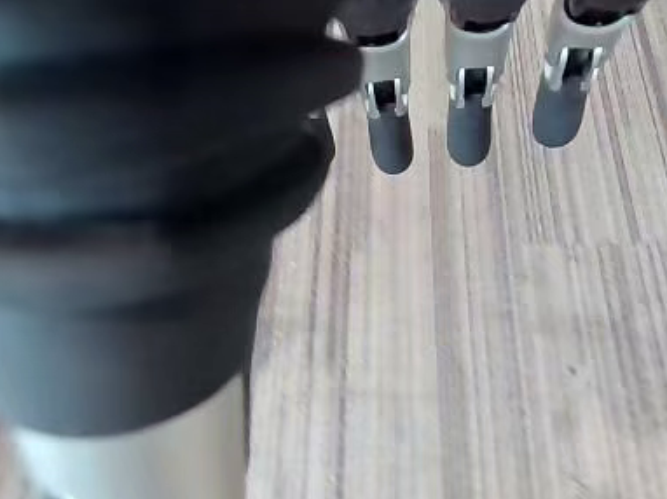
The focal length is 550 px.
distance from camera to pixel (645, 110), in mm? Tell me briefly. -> I'd estimate 556 millimeters.
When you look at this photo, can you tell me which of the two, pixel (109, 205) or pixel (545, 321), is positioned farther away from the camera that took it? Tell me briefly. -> The farther one is pixel (545, 321).
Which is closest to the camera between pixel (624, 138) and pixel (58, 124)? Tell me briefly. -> Pixel (58, 124).
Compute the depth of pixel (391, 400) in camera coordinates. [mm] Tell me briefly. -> It's roughly 476 millimeters from the lens.
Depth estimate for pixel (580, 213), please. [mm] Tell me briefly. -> That's 521 millimeters.
